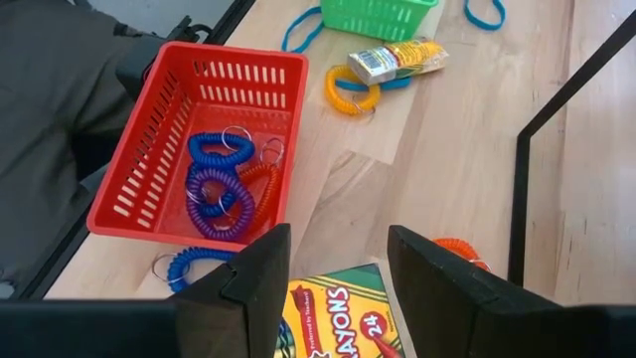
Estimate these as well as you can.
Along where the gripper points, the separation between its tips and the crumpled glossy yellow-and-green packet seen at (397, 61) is 0.207 m.
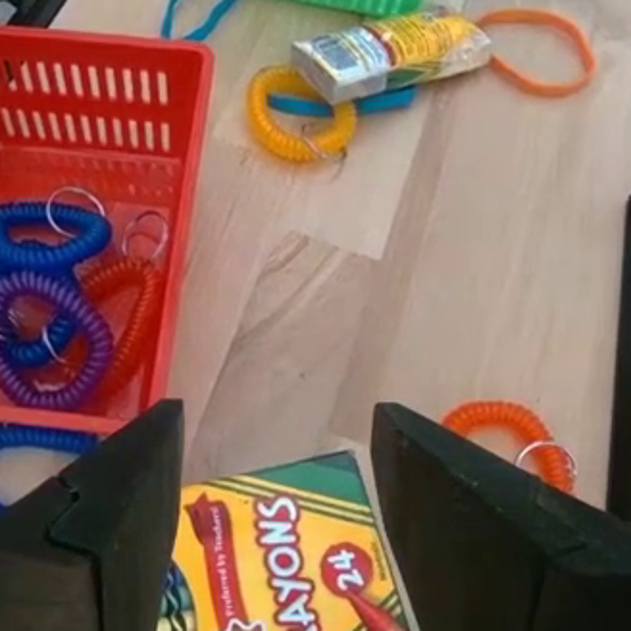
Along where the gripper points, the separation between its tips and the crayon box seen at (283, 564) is 0.058 m.
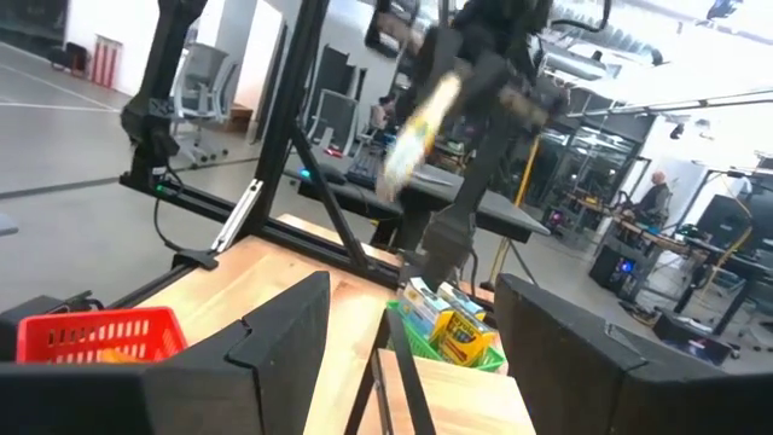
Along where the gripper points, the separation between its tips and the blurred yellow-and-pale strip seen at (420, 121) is 0.189 m.
